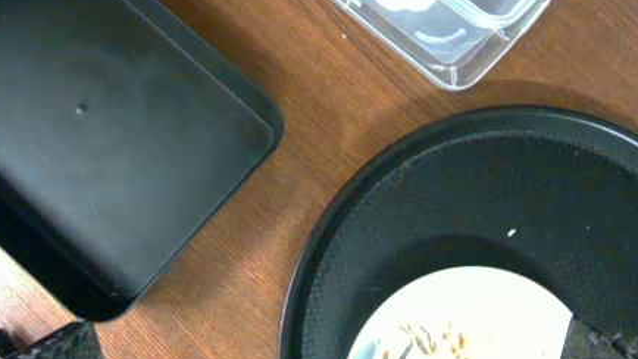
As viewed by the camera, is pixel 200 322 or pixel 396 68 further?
pixel 396 68

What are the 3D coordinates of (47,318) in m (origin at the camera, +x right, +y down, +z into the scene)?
(-0.190, 0.097, 0.340)

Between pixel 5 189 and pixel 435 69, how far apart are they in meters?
0.33

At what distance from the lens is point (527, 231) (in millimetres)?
357

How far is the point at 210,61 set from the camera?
352 mm

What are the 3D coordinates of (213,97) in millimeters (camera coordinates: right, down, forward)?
(-78, -61, 359)

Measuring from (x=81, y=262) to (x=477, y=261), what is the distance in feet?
0.94

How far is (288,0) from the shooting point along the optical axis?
37.5cm

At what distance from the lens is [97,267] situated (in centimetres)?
34.4

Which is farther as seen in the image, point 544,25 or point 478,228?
point 544,25

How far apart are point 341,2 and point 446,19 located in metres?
0.08

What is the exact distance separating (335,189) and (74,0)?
245mm

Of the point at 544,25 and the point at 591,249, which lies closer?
the point at 591,249

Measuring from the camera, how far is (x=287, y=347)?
1.094 ft

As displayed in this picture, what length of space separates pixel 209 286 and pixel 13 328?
13.7 cm

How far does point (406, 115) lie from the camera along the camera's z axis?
367 millimetres

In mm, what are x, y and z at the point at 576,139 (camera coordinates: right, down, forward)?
(200, -31, 361)

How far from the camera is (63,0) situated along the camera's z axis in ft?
1.20

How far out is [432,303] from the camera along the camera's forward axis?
13.37 inches

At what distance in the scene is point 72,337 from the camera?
0.09 meters

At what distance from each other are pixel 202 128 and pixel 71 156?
9.6cm
